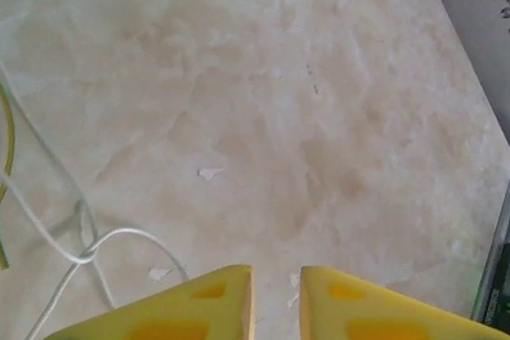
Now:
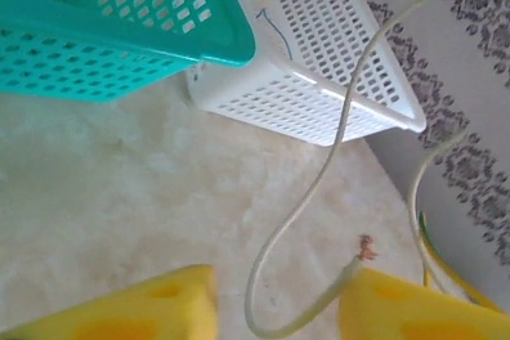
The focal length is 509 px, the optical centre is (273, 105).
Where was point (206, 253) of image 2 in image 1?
[247, 27]
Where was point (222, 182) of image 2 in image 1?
out of view
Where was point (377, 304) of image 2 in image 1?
on the gripper
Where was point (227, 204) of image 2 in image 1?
out of view
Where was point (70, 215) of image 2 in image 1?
out of view
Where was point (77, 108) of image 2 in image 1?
out of view
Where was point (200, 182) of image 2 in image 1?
out of view
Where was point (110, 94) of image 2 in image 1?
out of view
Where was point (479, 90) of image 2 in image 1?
out of view
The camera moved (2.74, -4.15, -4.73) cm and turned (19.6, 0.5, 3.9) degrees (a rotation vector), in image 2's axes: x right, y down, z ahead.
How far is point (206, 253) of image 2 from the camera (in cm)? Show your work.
In image 1: (247, 27)
Lens distortion: small
Without the rotation = (247, 27) rotated by (-19.6, -0.5, -3.9) degrees = (243, 205)
Parallax in y = 205 - 253 = -48 px
Pixels from centre = 205 - 105 = 100 px
Depth = (focal length · move down - pixels from centre · move ahead) / parallax = (509 · (-4.15) - 100 · (-4.73)) / (-48) = (-2112.35 - (-473)) / (-48) = -1639.35 / (-48) = 34.2 cm
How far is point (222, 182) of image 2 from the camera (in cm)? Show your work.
In image 1: out of view, so can't triangulate
Depth ≈ 39.1 cm
